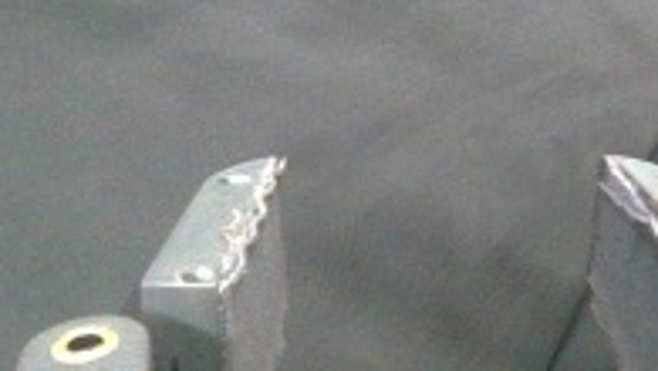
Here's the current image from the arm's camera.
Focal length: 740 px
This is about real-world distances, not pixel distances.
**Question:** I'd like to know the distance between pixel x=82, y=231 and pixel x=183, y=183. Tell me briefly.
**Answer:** It comes to 2.5 centimeters.

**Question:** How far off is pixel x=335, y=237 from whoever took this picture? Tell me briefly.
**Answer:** I'd say 16.6 centimeters.

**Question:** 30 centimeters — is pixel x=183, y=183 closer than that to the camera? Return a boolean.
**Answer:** True

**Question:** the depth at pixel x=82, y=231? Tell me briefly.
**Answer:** Maybe 17.5 centimeters.

